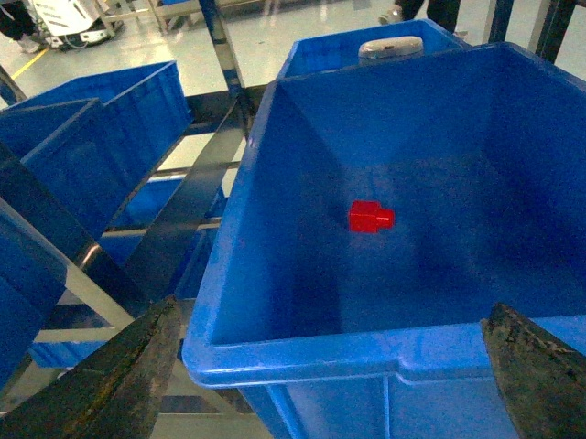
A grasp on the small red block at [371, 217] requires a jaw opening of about 6.1 centimetres.
